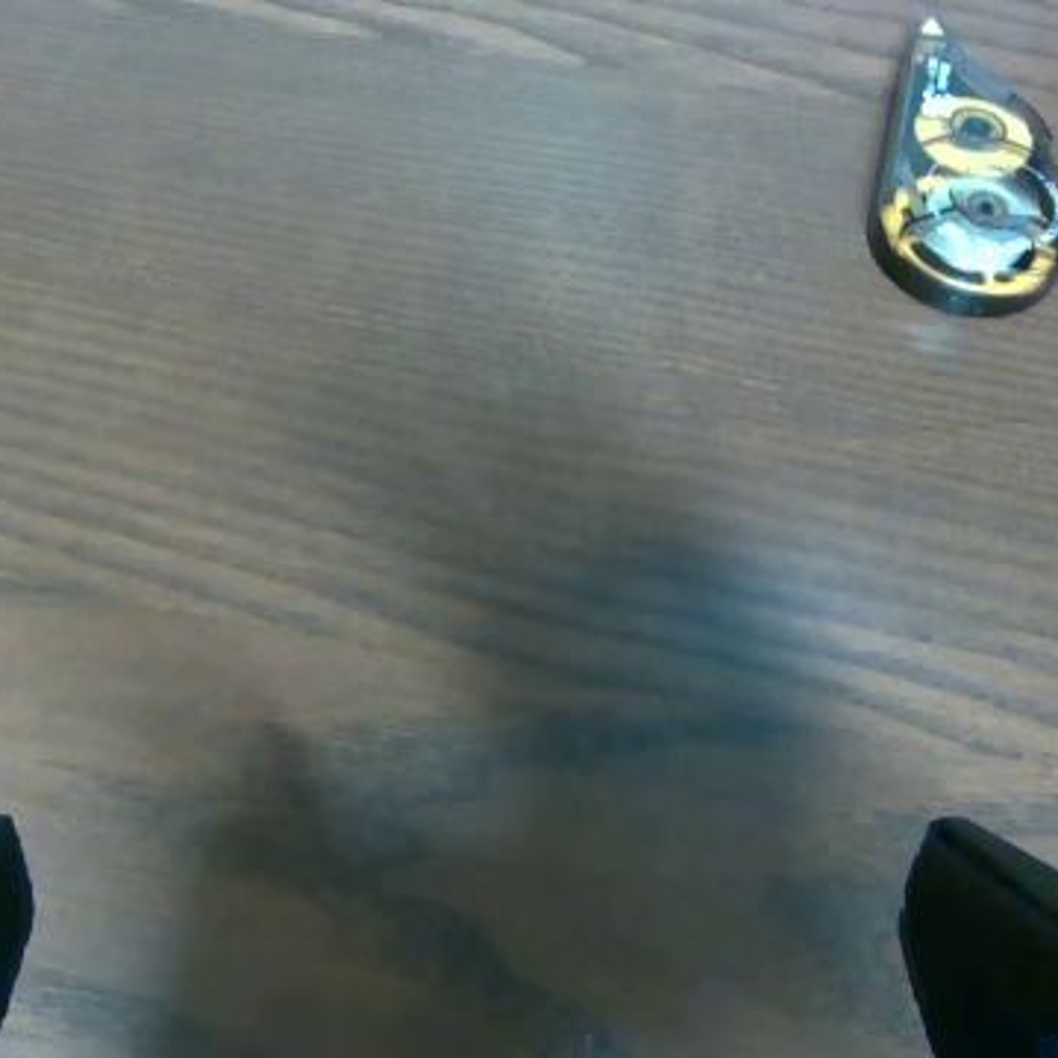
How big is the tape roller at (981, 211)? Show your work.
Physical size ≈ 5.7 cm
Endpoints: (888, 125), (1054, 278)
Apparent size = √((1054 - 888)² + (278 - 125)²) = 226 px
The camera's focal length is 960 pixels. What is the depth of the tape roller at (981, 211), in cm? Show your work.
Distance from the camera = focal length × physical size / apparent size = 960 × 5.7 / 226 = 24.2 cm
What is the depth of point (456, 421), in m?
0.212
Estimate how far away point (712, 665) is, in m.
0.186
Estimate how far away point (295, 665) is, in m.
0.186
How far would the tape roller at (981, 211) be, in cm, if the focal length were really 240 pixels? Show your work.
Distance from the camera = focal length × physical size / apparent size = 240 × 5.7 / 226 = 6.1 cm
